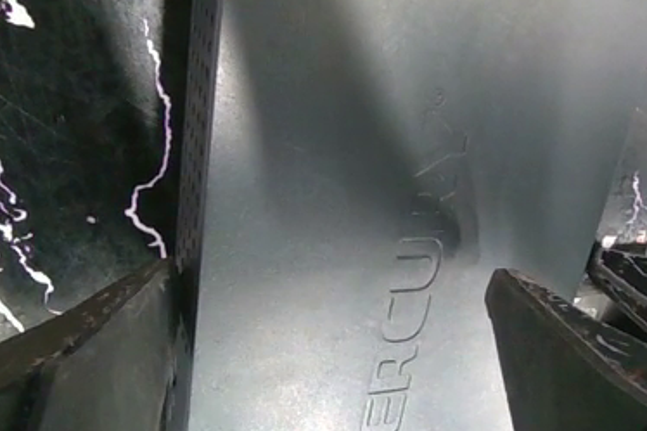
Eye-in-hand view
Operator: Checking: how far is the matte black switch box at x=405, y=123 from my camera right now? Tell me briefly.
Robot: Roughly 0.13 metres.
